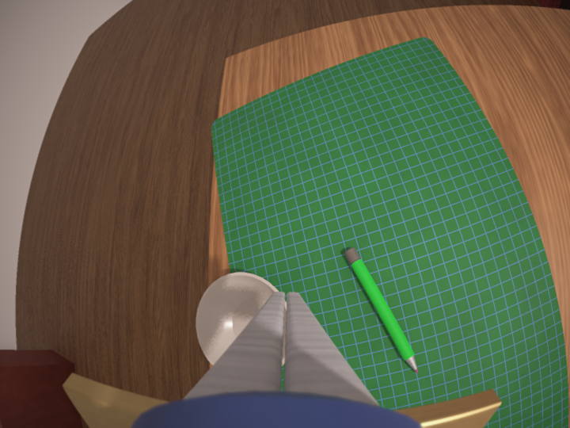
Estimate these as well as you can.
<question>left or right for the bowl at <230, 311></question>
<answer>I'd say left.</answer>
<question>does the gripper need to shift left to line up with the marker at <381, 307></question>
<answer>no</answer>
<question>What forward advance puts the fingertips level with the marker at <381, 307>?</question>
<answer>Approx. 11.2 centimetres.</answer>
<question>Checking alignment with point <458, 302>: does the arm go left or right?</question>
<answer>Right, I think.</answer>
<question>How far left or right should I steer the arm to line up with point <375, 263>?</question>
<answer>About 8.6 centimetres right, I think.</answer>
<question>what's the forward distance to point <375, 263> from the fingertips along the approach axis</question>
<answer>Point <375, 263>: 14.5 centimetres.</answer>
